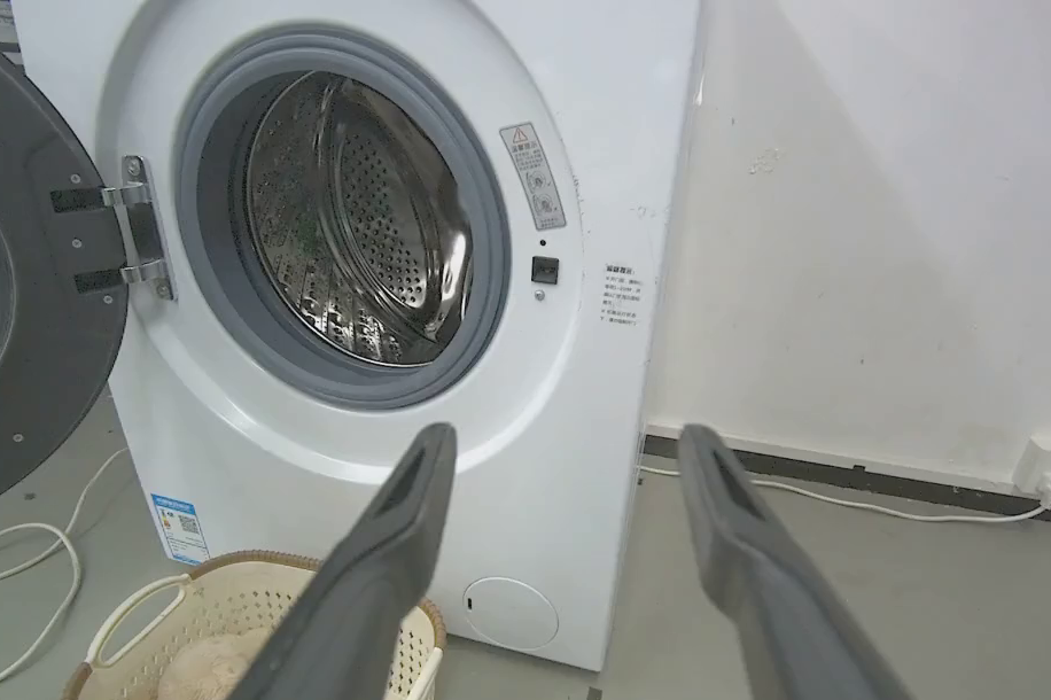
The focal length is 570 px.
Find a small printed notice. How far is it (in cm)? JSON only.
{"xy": [623, 285], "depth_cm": 43.9}
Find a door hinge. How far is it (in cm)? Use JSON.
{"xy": [127, 199], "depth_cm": 52.3}
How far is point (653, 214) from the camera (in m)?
0.41
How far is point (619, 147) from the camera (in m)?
0.40
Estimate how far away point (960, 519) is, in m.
0.97
